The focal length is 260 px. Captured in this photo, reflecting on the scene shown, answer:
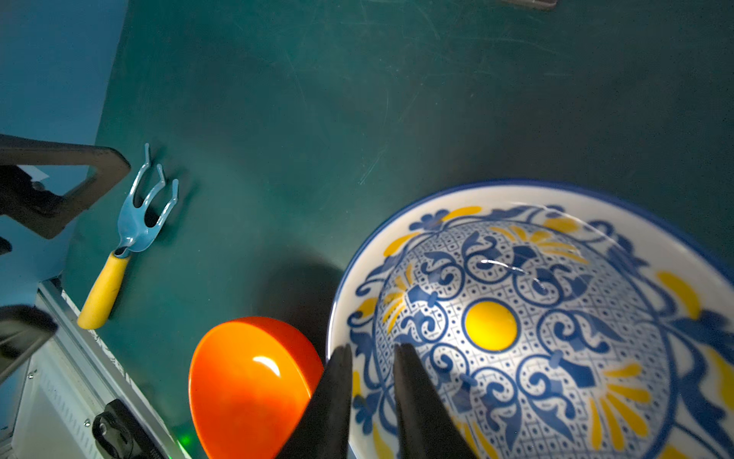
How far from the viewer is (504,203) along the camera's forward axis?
8.8 cm

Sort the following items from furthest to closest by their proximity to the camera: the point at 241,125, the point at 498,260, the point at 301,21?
the point at 241,125
the point at 301,21
the point at 498,260

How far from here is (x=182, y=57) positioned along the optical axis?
26.3 centimetres

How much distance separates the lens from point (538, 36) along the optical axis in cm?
15.5

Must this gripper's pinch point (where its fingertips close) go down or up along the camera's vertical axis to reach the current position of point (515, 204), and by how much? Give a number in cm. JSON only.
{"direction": "up", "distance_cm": 5.6}

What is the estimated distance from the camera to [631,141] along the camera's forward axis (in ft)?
0.47

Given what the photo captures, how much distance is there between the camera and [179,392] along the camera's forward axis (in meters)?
0.28

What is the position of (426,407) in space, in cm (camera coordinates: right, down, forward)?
(1.5, 4.4, 6.5)

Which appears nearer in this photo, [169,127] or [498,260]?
[498,260]

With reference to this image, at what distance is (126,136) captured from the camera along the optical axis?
11.88 inches

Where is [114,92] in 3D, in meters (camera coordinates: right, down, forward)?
(-0.303, -0.143, 0.308)

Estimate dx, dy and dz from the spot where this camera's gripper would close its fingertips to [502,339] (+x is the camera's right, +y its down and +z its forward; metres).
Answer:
(0.062, 0.003, 0.031)

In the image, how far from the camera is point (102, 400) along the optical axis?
0.33 meters

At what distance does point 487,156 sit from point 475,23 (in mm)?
81

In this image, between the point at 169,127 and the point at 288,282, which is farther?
the point at 169,127

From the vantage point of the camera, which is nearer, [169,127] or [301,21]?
[301,21]

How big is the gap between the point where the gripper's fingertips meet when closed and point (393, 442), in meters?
0.03

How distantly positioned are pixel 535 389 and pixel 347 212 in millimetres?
148

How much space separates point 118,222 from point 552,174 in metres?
0.42

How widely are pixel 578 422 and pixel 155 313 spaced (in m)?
0.38

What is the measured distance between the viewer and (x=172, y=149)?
27.3 centimetres

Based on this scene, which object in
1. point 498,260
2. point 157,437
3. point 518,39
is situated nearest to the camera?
point 498,260

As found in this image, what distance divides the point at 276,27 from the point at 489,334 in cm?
26.6

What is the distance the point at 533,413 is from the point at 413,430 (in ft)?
0.29

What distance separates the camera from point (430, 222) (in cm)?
9.6

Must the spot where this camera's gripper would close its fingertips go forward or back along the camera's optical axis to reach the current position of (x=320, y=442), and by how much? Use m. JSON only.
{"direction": "back", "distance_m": 0.034}

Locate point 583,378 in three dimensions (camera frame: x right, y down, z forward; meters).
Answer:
(0.091, 0.061, 0.107)
